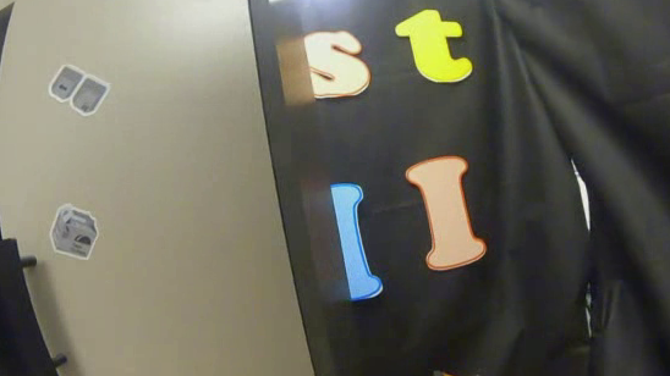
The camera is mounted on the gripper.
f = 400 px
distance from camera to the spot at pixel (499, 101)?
Around 105.0 cm.
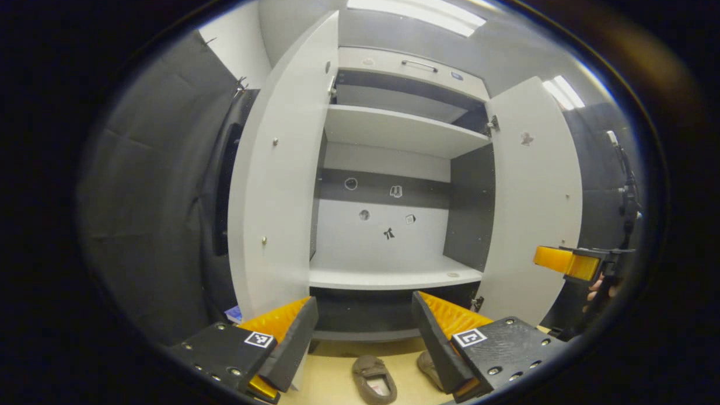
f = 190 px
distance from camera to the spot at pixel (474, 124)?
Around 52.4 cm.
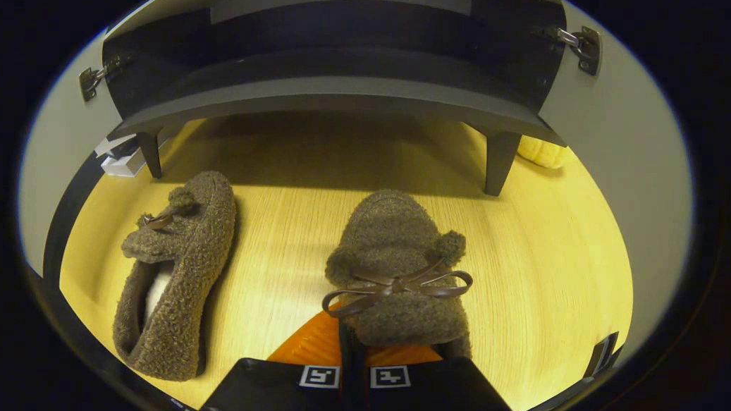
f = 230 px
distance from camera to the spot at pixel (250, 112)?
Around 14.2 cm.
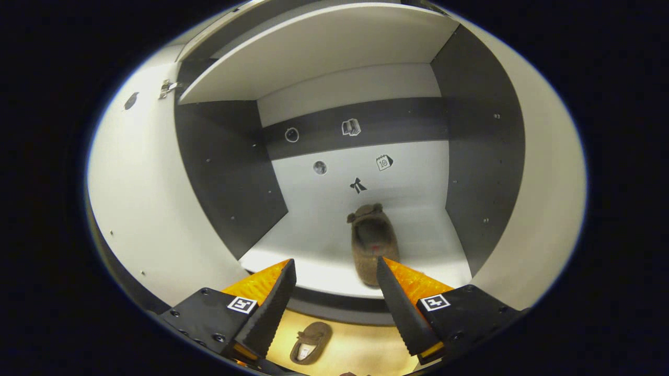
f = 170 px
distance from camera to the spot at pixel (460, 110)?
Around 19.8 cm.
